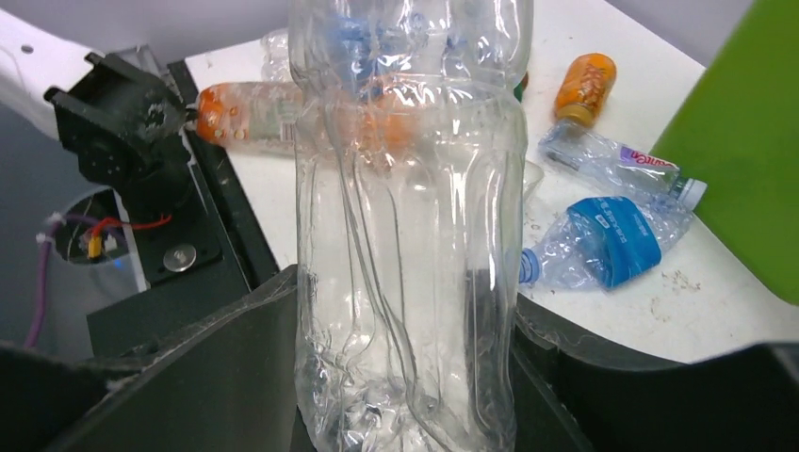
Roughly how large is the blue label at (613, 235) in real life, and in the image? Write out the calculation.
Actual size ≈ 8.5 cm
Endpoints: (594, 198), (634, 277)
Apparent size = √((634 - 594)² + (277 - 198)²) = 89 px
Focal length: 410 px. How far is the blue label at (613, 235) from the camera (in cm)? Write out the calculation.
Distance from the camera = focal length · actual size / apparent size = 410 · 8.5 / 89 = 39.2 cm
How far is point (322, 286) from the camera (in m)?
0.103
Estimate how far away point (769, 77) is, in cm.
35.7
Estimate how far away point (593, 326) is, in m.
0.379
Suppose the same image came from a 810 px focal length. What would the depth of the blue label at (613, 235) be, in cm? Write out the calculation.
Distance from the camera = focal length · actual size / apparent size = 810 · 8.5 / 89 = 77.4 cm
